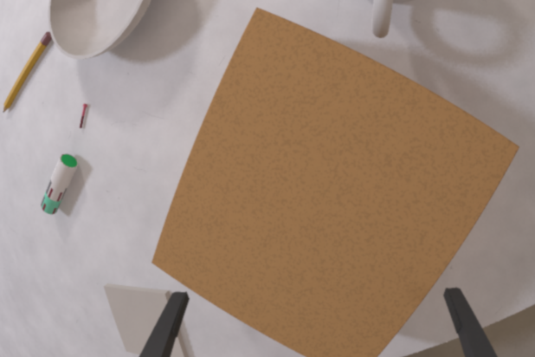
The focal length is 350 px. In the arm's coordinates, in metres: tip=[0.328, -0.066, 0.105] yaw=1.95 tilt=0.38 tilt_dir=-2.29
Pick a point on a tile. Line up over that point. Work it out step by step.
Tile: pixel (140, 317)
Going straight down, the gripper lands at: (334, 246)
Gap right in the picture: about -0.204 m
Gap up in the picture: about -0.120 m
Picture right, in the arm's axes = (cos(yaw), sin(yaw)) = (cos(1.95), sin(1.95)) = (-0.370, 0.929)
Picture up, in the arm's axes = (-sin(yaw), cos(yaw)) = (-0.929, -0.370)
Move = gap right * picture right + gap up * picture up = -0.204 * (-0.370, 0.929) + (-0.120) * (-0.929, -0.370) = (0.187, -0.145) m
Goal = tip + move = (0.328, -0.066) + (0.187, -0.145) = (0.515, -0.211) m
Distance to move = sqrt(0.187^2 + (-0.145)^2) = 0.237 m
Lined up before the move (within 0.02 m)? 0.237 >= 0.02, so no
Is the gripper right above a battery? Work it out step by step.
Battery: pixel (59, 183)
Going straight down, the gripper lands at: (334, 246)
Gap right in the picture: about -0.277 m
Gap up in the picture: about 0.020 m
Picture right, in the arm's axes = (cos(yaw), sin(yaw)) = (cos(1.95), sin(1.95)) = (-0.370, 0.929)
Picture up, in the arm's axes = (-sin(yaw), cos(yaw)) = (-0.929, -0.370)
Move = gap right * picture right + gap up * picture up = -0.277 * (-0.370, 0.929) + 0.020 * (-0.929, -0.370) = (0.084, -0.265) m
Goal = tip + move = (0.328, -0.066) + (0.084, -0.265) = (0.412, -0.331) m
Distance to move = sqrt(0.084^2 + (-0.265)^2) = 0.278 m
Lined up (within 0.02 m)? 0.278 >= 0.02, so no
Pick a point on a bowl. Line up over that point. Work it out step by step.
Bowl: pixel (96, 11)
Going straight down, the gripper lands at: (334, 246)
Gap right in the picture: about -0.228 m
Gap up in the picture: about 0.184 m
Picture right, in the arm's axes = (cos(yaw), sin(yaw)) = (cos(1.95), sin(1.95)) = (-0.370, 0.929)
Picture up, in the arm's axes = (-sin(yaw), cos(yaw)) = (-0.929, -0.370)
Move = gap right * picture right + gap up * picture up = -0.228 * (-0.370, 0.929) + 0.184 * (-0.929, -0.370) = (-0.087, -0.280) m
Goal = tip + move = (0.328, -0.066) + (-0.087, -0.280) = (0.241, -0.346) m
Distance to move = sqrt((-0.087)^2 + (-0.280)^2) = 0.293 m
Lined up before the move (within 0.02 m)? 0.293 >= 0.02, so no
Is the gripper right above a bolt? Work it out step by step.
Bolt: pixel (83, 114)
Going straight down, the gripper lands at: (334, 246)
Gap right in the picture: about -0.246 m
Gap up in the picture: about 0.084 m
Picture right, in the arm's axes = (cos(yaw), sin(yaw)) = (cos(1.95), sin(1.95)) = (-0.370, 0.929)
Picture up, in the arm's axes = (-sin(yaw), cos(yaw)) = (-0.929, -0.370)
Move = gap right * picture right + gap up * picture up = -0.246 * (-0.370, 0.929) + 0.084 * (-0.929, -0.370) = (0.013, -0.260) m
Goal = tip + move = (0.328, -0.066) + (0.013, -0.260) = (0.341, -0.326) m
Distance to move = sqrt(0.013^2 + (-0.260)^2) = 0.260 m
Lined up (within 0.02 m)? 0.260 >= 0.02, so no
